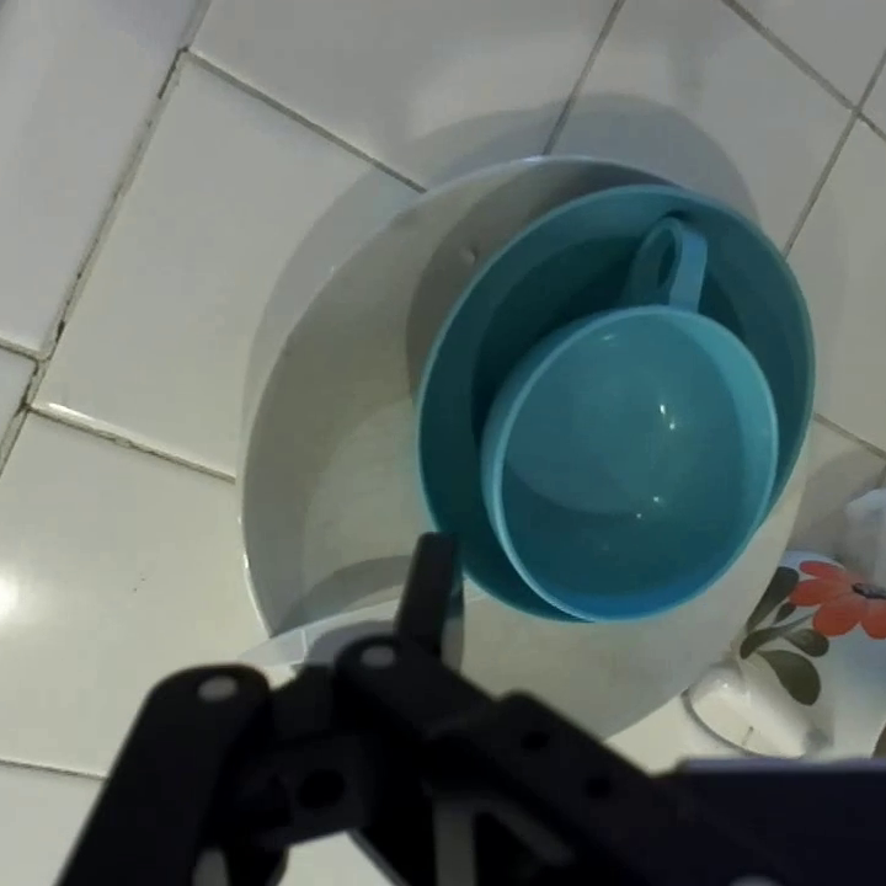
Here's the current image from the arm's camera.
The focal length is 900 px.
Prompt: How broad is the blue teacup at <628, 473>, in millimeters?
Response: Maybe 101 mm.

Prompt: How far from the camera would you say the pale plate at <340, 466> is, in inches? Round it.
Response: It's about 12 in away.

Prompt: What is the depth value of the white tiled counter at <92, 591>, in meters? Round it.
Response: Somewhere near 0.29 m.

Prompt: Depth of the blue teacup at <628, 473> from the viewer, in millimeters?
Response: Close to 321 mm.

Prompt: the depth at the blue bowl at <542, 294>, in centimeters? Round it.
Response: Looks like 28 cm.

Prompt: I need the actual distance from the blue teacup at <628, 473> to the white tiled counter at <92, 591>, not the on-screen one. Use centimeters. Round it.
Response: Looks like 18 cm.

